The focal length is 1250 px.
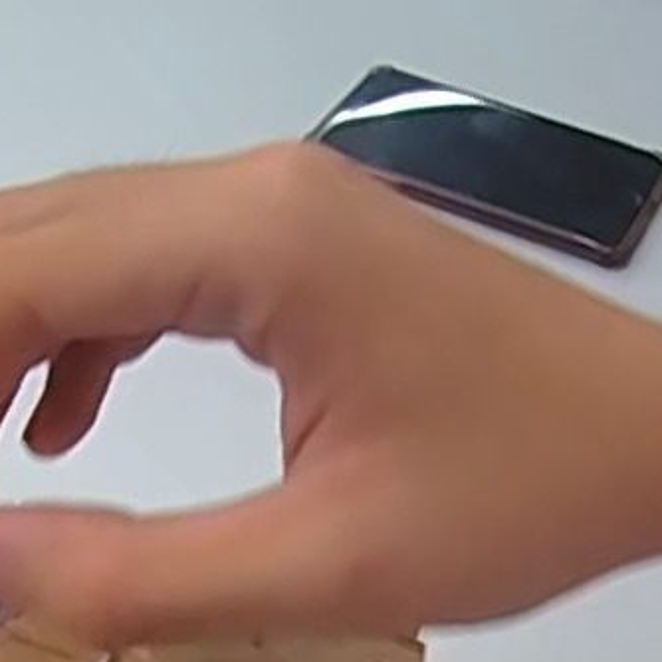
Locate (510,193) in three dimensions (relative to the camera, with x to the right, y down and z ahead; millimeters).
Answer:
(81, -62, 557)

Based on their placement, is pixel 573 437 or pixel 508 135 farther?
pixel 508 135

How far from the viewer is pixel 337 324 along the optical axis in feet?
0.663

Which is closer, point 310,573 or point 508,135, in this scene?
point 310,573

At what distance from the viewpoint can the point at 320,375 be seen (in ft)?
0.679

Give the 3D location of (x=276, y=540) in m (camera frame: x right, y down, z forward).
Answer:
(-0.008, 0.033, 0.206)

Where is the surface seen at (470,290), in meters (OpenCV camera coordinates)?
(0.024, -0.007, 0.214)

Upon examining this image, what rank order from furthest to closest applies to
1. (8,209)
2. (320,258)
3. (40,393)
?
(40,393) > (8,209) > (320,258)

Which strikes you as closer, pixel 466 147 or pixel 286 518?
pixel 286 518

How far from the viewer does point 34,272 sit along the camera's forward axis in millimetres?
205

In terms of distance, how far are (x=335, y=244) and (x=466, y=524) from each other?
5.0 cm

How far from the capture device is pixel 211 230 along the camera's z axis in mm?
200

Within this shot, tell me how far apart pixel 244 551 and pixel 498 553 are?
0.041 m

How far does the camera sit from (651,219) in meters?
0.547

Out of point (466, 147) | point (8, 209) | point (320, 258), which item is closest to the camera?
point (320, 258)

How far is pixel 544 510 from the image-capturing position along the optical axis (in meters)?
0.209

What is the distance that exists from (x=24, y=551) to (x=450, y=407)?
72 millimetres

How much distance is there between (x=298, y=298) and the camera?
0.662 feet

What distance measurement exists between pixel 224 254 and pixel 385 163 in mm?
367

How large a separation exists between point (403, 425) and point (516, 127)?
40.1 centimetres

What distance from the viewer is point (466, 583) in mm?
209

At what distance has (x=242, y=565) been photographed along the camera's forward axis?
206 mm
